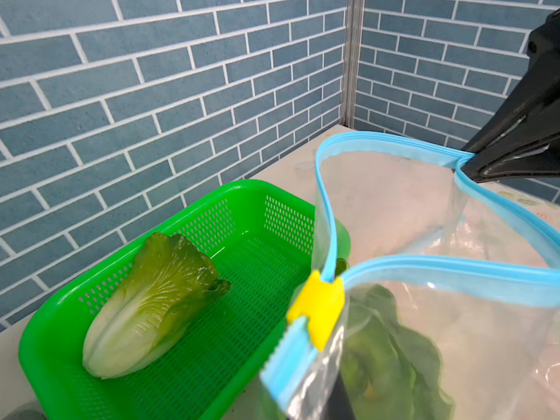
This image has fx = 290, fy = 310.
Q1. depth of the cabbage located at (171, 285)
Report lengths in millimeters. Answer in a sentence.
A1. The camera sees the cabbage located at (171, 285) at a depth of 364 mm.

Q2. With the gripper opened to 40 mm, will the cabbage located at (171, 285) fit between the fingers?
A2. no

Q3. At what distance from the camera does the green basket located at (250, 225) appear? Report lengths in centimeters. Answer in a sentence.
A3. Relative to the camera, the green basket located at (250, 225) sits at a depth of 54.9 cm.

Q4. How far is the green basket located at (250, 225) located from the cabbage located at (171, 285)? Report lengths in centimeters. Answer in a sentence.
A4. The distance separating the green basket located at (250, 225) and the cabbage located at (171, 285) is roughly 20.1 cm.

